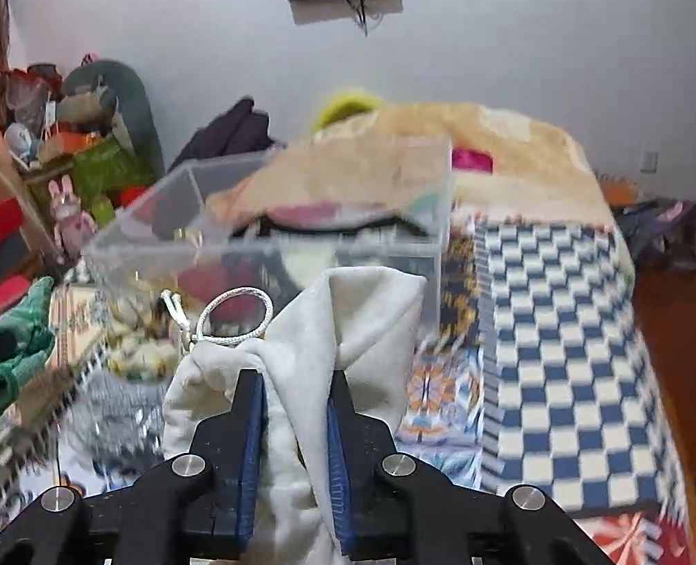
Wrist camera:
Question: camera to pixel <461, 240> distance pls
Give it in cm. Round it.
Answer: 34

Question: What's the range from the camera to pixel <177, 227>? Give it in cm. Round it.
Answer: 37

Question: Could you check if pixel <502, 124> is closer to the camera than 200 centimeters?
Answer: Yes.

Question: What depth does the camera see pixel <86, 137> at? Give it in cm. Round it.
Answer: 143

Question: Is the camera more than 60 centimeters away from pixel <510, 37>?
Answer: Yes.

